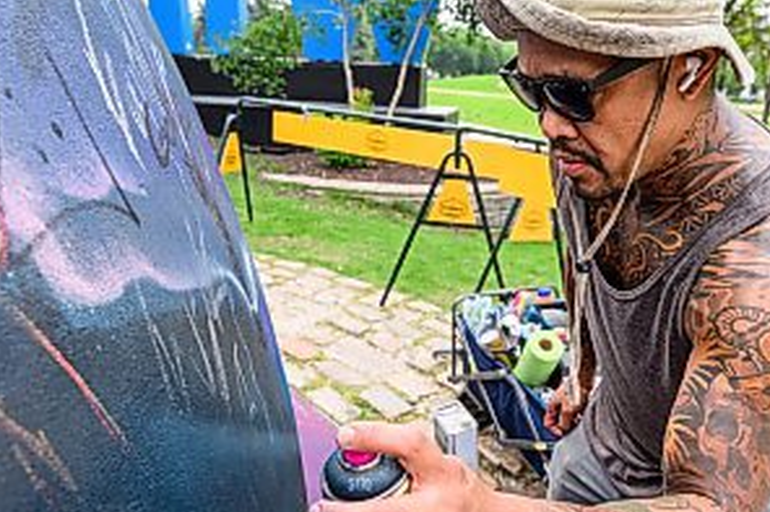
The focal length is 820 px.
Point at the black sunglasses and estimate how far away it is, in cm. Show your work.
Pixel: (565, 89)
Edges: (513, 94), (654, 61)
Size in the image = sqrt((654 - 513)^2 + (94 - 61)^2) = 145 px
Physical size ≈ 17.8 cm
Distance from the camera = focal length * physical size / size in the image = 820 * 17.8 / 145 = 100.7 cm
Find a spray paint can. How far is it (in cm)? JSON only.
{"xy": [368, 487], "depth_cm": 64.5}
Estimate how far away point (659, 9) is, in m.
0.924
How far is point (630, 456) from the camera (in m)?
1.241
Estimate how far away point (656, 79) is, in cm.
97.5
